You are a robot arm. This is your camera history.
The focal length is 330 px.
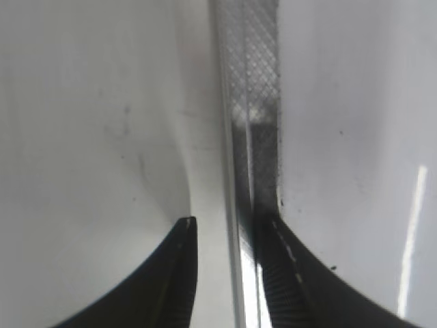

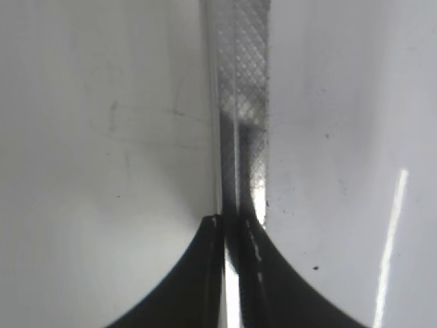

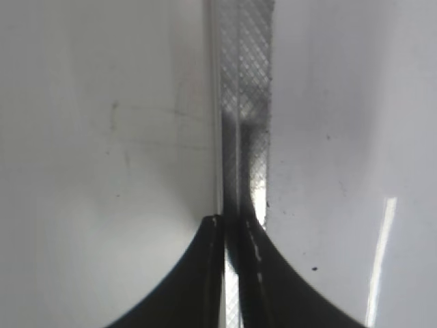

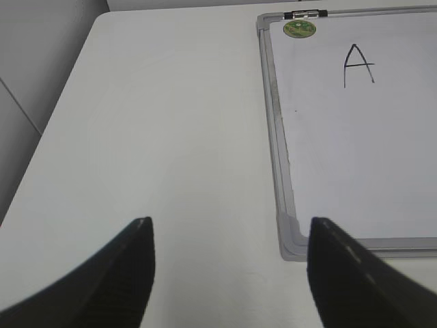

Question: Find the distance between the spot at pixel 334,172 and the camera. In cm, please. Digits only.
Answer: 40.4

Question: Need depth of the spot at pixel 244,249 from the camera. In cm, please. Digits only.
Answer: 35.8

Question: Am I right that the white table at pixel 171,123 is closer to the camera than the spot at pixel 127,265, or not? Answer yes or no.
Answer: no

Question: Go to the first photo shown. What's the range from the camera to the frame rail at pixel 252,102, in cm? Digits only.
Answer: 11.3

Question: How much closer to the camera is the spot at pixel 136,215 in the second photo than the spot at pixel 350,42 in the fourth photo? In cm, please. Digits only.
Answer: 43.2

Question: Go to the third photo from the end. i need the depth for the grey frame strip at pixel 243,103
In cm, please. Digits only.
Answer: 11.3

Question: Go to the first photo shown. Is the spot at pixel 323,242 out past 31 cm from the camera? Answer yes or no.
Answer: no

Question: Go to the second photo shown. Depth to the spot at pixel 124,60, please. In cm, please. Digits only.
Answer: 10.8

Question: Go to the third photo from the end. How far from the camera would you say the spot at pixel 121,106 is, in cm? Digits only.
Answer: 11.3

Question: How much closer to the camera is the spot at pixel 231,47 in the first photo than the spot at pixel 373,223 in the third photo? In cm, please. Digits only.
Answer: 2.6

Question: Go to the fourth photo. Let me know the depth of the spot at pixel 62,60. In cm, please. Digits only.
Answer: 61.9

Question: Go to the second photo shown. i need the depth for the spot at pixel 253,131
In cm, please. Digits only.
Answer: 11.6

